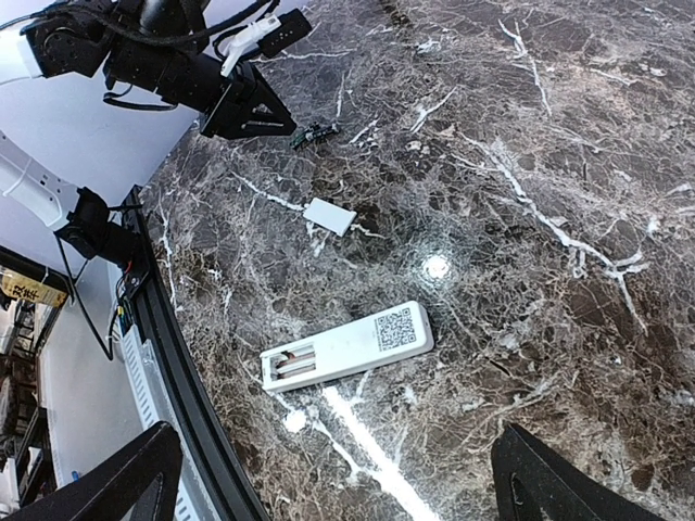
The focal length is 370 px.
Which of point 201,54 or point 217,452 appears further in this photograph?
point 217,452

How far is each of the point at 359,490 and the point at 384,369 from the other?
0.10m

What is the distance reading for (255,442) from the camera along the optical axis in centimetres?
30.7

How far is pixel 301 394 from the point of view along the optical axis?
0.30m

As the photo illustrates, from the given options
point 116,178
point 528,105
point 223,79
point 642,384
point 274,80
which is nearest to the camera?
point 642,384

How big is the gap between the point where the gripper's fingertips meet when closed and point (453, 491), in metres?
0.17

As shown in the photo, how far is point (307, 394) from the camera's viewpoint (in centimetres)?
29.9

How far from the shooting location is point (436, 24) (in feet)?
1.30

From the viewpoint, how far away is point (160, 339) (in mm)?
444

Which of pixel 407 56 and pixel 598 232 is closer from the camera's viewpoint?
pixel 598 232

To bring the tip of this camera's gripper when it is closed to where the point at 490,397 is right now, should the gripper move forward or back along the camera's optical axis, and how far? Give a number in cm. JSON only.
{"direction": "forward", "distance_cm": 13.0}

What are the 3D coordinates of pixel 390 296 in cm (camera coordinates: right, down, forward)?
(4.2, 2.8, 29.4)

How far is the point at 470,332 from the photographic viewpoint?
0.814 ft

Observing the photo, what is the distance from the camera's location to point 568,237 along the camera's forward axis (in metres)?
0.23

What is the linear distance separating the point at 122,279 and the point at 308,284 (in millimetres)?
384

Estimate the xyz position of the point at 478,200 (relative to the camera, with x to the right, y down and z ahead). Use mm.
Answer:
(114, -49, 283)

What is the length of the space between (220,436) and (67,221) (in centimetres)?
37.2

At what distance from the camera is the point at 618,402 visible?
0.574 ft

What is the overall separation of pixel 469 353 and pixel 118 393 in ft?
1.57

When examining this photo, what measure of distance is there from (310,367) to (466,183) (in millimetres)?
197

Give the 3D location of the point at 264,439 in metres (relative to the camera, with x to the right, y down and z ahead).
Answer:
(-0.065, 0.159, 0.303)

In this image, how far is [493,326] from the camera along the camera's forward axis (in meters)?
0.24

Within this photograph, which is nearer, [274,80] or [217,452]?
[217,452]

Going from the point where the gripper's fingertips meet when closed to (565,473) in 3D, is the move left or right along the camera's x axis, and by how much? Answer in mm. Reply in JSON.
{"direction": "right", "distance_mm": 50}

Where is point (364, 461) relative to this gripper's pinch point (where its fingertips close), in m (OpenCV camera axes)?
(0.020, 0.098, 0.157)

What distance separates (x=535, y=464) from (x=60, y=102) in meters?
0.80

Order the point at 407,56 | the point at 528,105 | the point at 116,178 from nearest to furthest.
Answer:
the point at 528,105 → the point at 407,56 → the point at 116,178
